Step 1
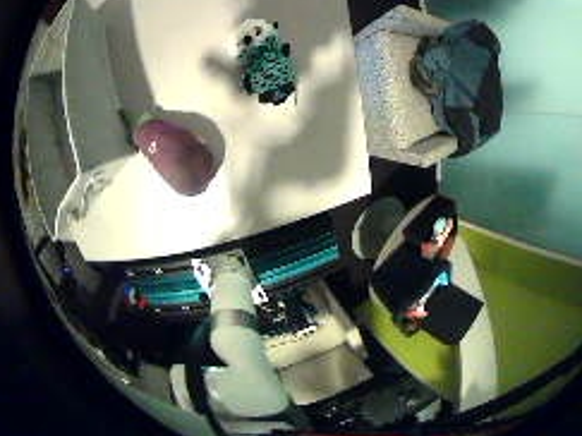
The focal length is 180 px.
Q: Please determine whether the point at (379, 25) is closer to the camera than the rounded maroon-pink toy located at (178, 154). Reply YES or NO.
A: NO
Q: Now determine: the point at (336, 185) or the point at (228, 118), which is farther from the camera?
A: The point at (336, 185), I'd say.
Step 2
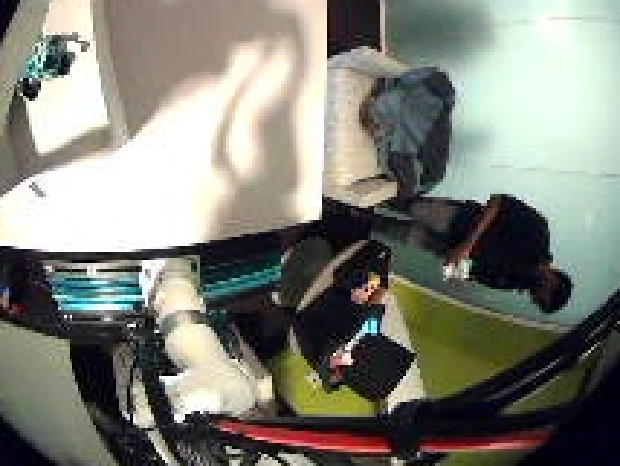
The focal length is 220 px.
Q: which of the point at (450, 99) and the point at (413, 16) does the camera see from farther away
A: The point at (413, 16) sits farther back.
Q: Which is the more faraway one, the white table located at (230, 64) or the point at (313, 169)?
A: The point at (313, 169) is more distant.
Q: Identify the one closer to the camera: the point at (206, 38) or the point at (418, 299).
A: Should be the point at (206, 38).
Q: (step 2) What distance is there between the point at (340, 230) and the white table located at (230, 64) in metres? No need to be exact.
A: They're about 1.79 metres apart.
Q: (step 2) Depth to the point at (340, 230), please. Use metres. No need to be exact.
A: 2.03 metres or so.
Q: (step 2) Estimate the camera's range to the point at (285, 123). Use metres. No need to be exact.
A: Approximately 0.45 metres.
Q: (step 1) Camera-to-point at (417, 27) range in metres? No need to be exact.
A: 0.37 metres.
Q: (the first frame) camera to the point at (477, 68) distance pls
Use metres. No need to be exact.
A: Its depth is about 0.37 metres.
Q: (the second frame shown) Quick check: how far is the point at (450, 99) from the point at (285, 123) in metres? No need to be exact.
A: Looks like 1.19 metres.
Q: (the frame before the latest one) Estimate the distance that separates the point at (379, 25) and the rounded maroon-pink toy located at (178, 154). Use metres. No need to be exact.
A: Approximately 0.98 metres.
